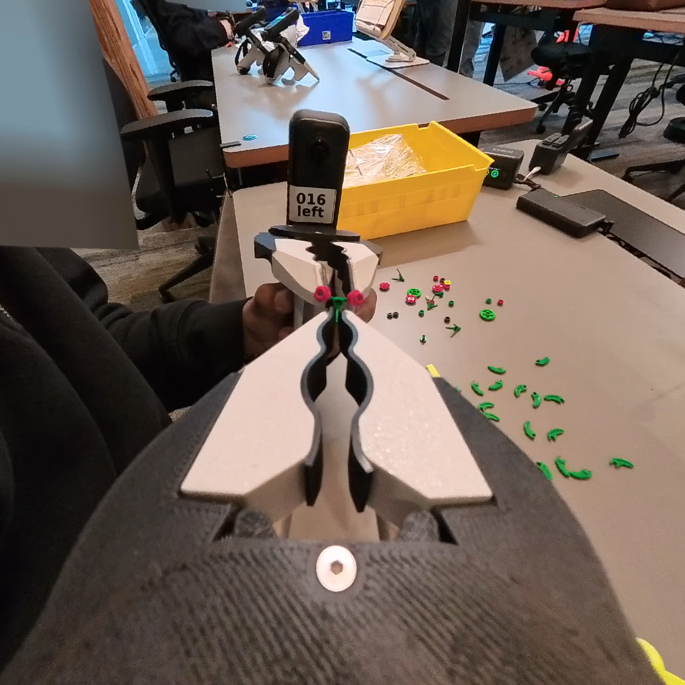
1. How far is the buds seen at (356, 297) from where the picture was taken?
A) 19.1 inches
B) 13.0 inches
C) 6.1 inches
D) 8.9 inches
C
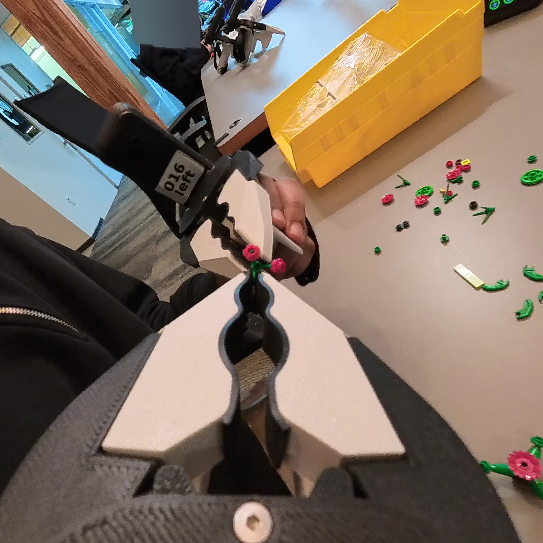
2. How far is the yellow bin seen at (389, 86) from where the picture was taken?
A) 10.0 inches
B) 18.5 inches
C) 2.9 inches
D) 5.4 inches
B
